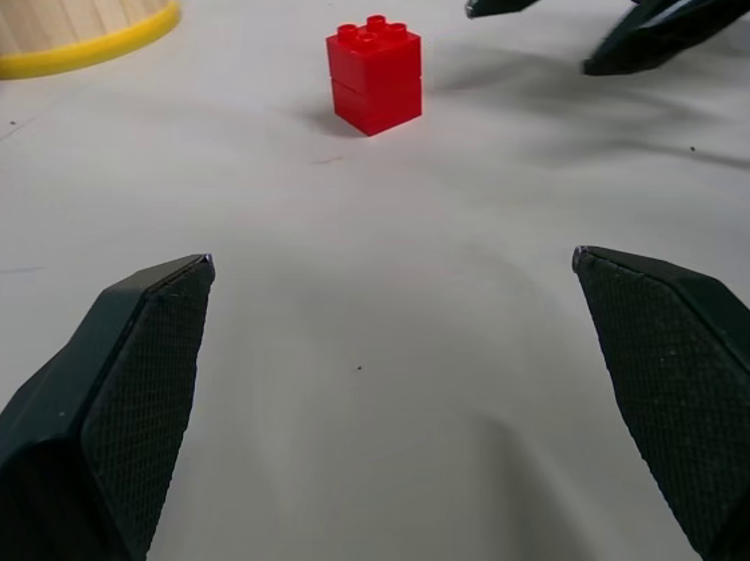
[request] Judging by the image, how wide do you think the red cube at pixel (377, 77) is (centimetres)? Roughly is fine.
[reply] Close to 4 centimetres.
